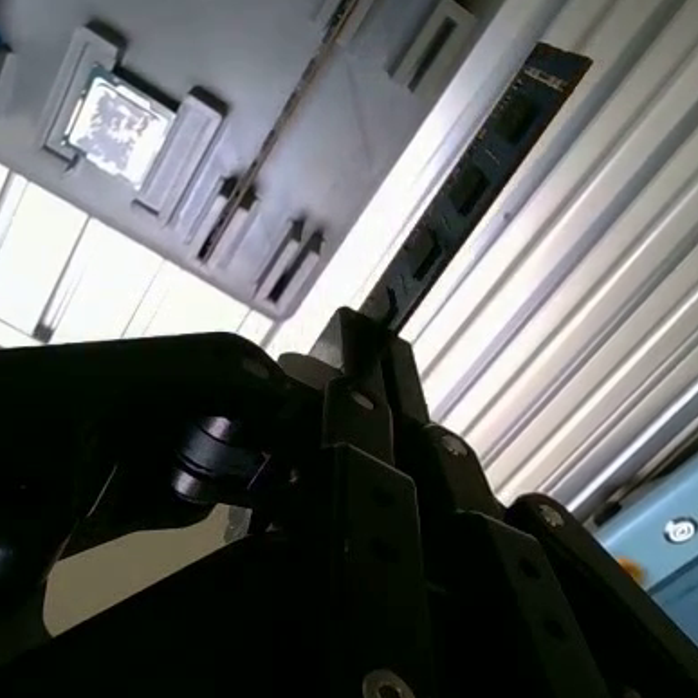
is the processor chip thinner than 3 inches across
yes
